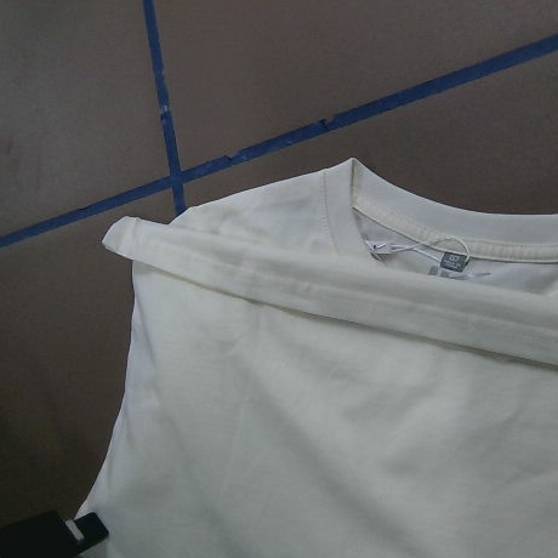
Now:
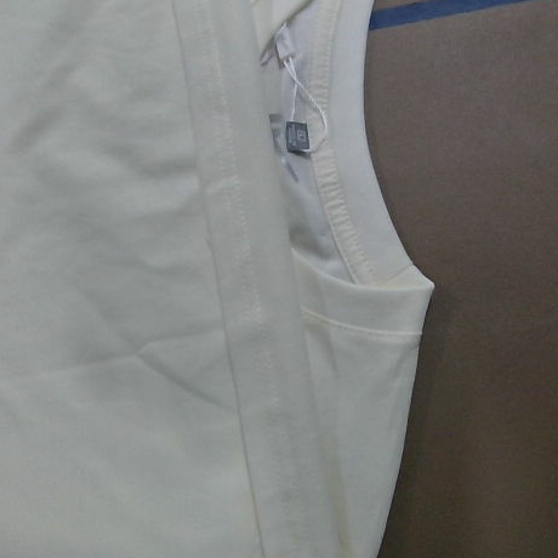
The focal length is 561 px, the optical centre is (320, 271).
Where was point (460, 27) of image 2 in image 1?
[463, 95]
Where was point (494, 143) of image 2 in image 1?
[496, 180]
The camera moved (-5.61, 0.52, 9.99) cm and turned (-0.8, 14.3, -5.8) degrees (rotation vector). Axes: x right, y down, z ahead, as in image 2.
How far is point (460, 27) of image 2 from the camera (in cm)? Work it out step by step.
In image 1: (463, 95)
Lens distortion: small
Without the rotation = (463, 95) rotated by (0.8, -14.3, 5.8) degrees = (337, 101)
Disparity in x = 337 - 460 = -123 px
Pixels from centre = 337 - 320 = 17 px
Depth = (focal length * move right - pixels from centre * move ahead) / disparity = (561 * (-5.61) - 17 * 9.99) / (-123) = (-3147.21 - 169.83) / (-123) = -3317.04 / (-123) = 27.0 cm
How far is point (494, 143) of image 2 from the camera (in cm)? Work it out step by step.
In image 1: (496, 180)
Lens distortion: small
Without the rotation = (496, 180) rotated by (0.8, -14.3, 5.8) degrees = (359, 187)
Disparity in x = 359 - 494 = -135 px
Pixels from centre = 359 - 320 = 39 px
Depth = (focal length * move right - pixels from centre * move ahead) / disparity = (561 * (-5.61) - 39 * 9.99) / (-135) = (-3147.21 - 389.61) / (-135) = -3536.82 / (-135) = 26.2 cm
